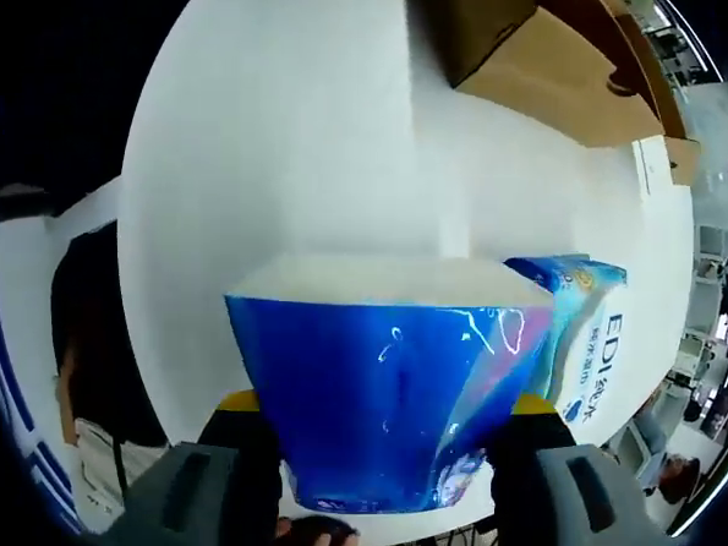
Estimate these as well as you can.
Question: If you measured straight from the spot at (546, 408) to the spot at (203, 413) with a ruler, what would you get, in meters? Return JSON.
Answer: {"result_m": 0.199}

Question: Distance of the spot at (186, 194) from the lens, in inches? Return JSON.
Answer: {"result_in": 4.7}

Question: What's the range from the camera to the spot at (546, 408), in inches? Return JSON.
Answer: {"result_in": 2.8}

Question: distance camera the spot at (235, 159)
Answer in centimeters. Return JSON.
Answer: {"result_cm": 12.2}

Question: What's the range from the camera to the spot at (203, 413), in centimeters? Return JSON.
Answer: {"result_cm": 13.6}

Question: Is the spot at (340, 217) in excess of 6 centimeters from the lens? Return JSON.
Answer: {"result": true}

